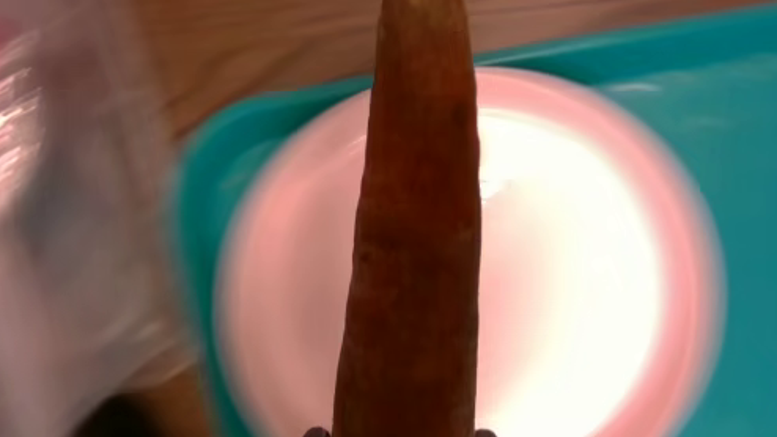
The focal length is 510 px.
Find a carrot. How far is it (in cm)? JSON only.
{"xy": [403, 425], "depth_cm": 7.4}
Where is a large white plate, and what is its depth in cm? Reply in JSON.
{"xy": [598, 296], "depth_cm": 21.1}
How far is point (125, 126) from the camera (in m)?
0.204
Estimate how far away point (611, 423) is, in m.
0.217
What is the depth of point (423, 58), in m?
0.084
